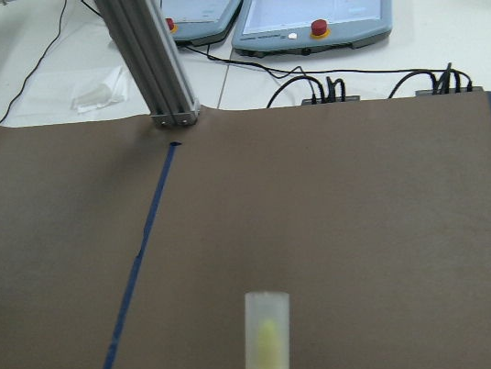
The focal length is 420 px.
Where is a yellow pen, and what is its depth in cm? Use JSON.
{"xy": [267, 307], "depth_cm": 14.5}
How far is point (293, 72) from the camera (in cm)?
77.2
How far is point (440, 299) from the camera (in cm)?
38.7
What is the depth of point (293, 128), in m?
0.555
